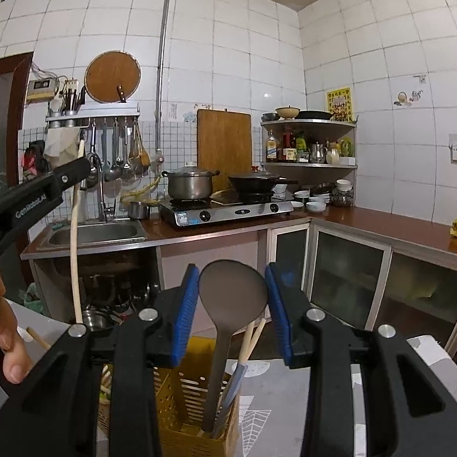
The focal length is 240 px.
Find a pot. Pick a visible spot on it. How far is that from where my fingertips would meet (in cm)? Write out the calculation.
Where the fingertips would meet: at (232, 273), depth ≈ 12.9 cm
Pot: at (189, 182), depth ≈ 123.3 cm
Ahead = object depth − fingertip depth = 123.3 − 12.9 = 110.4 cm
Right of the fingertips ≈ -21.4 cm
Down from the fingertips ≈ -15.5 cm
Distance = √(ahead² + right² + down²) = √(110.4² + (-21.4)² + (-15.5)²) = 113.5 cm
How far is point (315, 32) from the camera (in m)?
1.78
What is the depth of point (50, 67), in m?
1.03
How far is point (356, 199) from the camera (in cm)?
172.1
